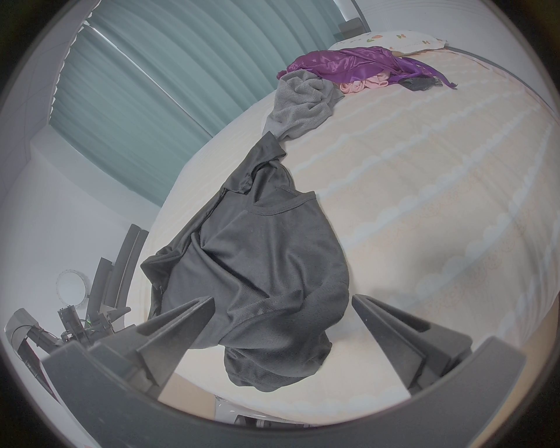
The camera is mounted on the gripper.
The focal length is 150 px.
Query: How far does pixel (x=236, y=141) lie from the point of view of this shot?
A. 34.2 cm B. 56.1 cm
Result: B
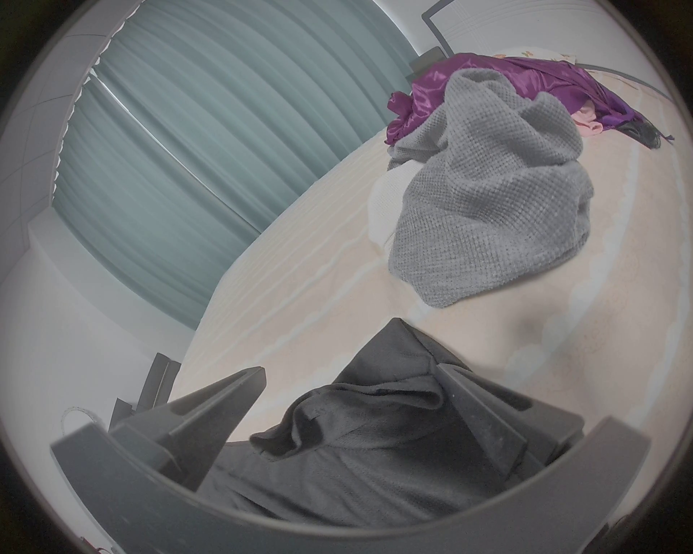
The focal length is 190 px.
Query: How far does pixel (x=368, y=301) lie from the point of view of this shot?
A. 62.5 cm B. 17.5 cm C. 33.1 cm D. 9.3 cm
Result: B
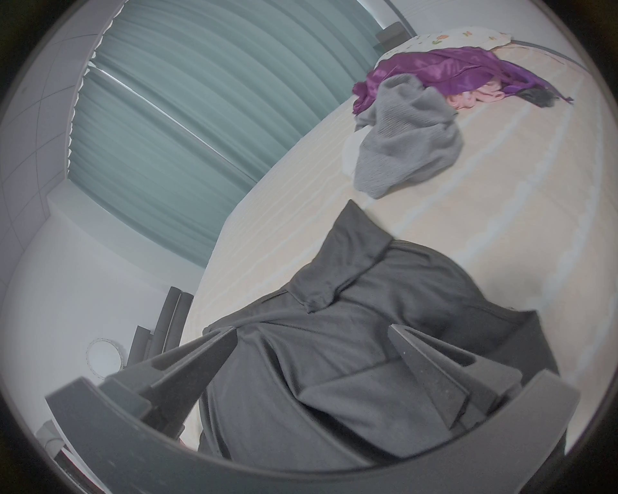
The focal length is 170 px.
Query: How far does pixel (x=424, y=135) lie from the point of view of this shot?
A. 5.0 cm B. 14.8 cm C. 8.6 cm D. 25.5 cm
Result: B
